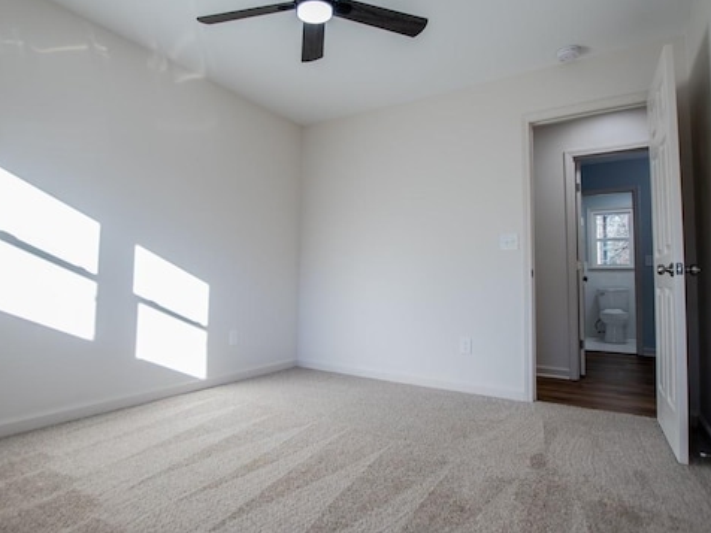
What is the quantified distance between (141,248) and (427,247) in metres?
2.17

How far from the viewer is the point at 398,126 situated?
3799mm

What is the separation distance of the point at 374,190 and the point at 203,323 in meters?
1.84

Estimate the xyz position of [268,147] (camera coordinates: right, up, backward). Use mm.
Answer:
(-810, 1094, -3910)

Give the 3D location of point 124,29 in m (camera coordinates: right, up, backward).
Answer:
(-1.46, 1.50, -2.60)

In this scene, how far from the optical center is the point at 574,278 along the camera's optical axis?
405 cm

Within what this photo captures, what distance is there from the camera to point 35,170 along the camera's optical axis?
7.25ft

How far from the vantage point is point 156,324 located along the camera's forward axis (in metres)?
2.88

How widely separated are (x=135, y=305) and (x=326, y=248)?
186 cm

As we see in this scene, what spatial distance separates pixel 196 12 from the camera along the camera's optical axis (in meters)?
2.46

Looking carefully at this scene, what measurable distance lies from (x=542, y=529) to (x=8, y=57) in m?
3.17

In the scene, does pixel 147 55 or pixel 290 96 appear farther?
pixel 290 96

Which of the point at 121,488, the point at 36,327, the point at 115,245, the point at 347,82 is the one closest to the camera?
the point at 121,488

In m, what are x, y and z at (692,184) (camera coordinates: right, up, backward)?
(1.98, 0.49, -2.77)

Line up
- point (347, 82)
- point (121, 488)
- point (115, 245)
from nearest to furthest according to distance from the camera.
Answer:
point (121, 488) < point (115, 245) < point (347, 82)

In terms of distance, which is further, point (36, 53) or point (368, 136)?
point (368, 136)

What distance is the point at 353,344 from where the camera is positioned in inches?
155

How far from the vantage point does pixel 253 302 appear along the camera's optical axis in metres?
3.72

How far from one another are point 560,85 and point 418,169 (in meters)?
1.14

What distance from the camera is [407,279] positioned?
371 cm

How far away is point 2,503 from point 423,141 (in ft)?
11.2

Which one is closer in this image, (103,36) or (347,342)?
(103,36)

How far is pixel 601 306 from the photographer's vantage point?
6.37m
